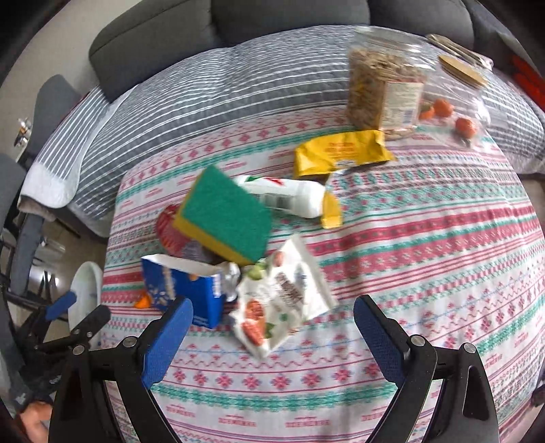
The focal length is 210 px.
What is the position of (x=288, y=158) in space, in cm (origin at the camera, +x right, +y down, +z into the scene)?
(1.9, -10.4, 25.6)

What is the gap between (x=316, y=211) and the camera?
194 mm

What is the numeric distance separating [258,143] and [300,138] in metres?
0.06

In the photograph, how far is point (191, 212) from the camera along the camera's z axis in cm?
14.5

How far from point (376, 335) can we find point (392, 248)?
125mm

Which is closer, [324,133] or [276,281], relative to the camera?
[276,281]

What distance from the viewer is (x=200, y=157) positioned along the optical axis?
0.29 meters

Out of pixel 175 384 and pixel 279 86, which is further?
pixel 279 86

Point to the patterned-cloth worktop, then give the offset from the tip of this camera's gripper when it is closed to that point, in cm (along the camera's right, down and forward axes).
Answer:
(426, 273), offset (14.7, -0.4, 3.4)

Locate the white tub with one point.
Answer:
(85, 293)

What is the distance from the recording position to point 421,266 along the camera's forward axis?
0.17 m

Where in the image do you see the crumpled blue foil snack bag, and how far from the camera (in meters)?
[186, 290], 0.173 meters

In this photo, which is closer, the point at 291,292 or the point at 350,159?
the point at 291,292

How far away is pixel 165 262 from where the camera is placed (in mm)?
181

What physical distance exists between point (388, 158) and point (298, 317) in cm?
19.6

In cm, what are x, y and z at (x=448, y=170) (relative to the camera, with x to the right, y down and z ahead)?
(23.2, -9.1, 19.6)

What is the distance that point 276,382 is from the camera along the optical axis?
0.16 meters

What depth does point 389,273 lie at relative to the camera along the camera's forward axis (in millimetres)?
173

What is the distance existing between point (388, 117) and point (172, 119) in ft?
1.15

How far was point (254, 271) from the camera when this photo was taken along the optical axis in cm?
18.2
